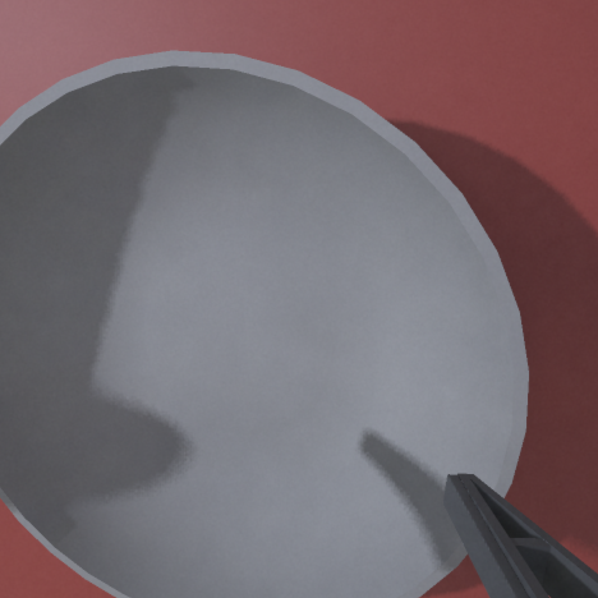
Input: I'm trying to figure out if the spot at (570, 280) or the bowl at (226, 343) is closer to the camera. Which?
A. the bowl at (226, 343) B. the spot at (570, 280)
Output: B
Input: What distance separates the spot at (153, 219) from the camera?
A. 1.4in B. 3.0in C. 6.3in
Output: C
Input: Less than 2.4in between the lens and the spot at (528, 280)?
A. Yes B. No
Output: B
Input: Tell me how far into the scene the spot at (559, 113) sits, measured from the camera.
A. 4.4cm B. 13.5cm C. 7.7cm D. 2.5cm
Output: B
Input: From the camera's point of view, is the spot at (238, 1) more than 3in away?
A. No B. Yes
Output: B
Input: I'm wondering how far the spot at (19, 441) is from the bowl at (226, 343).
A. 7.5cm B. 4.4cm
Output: A
